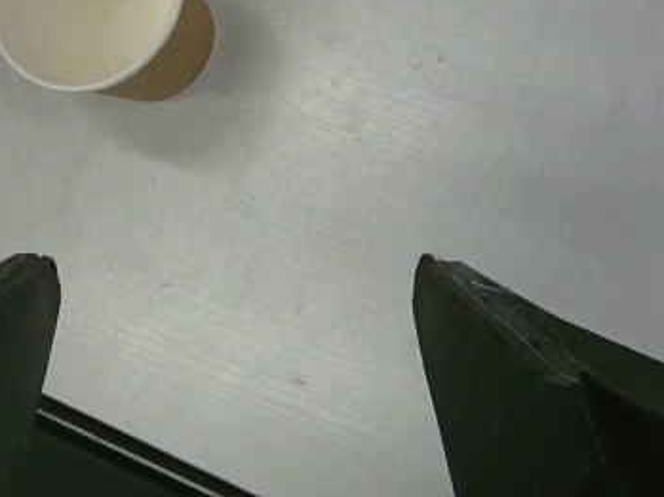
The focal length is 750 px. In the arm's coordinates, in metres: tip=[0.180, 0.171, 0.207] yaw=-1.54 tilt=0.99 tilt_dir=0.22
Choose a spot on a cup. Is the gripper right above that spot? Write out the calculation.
Cup: at (97, 8)
Spot straight below the gripper: (348, 226)
Gap right in the picture ~ -0.126 m
Gap up in the picture ~ 0.111 m
Picture right, in the arm's axes = (cos(yaw), sin(yaw)) = (cos(-1.54), sin(-1.54)) = (0.031, -1.000)
Picture up, in the arm's axes = (-sin(yaw), cos(yaw)) = (1.000, 0.031)
Move = gap right * picture right + gap up * picture up = -0.126 * (0.031, -1.000) + 0.111 * (1.000, 0.031) = (0.107, 0.129) m
Target = tip + move = (0.180, 0.171) + (0.107, 0.129) = (0.287, 0.300) m
Distance to move = sqrt(0.107**2 + 0.129**2) = 0.168 m
Lined up (within 0.02 m)? 0.168 >= 0.02, so no
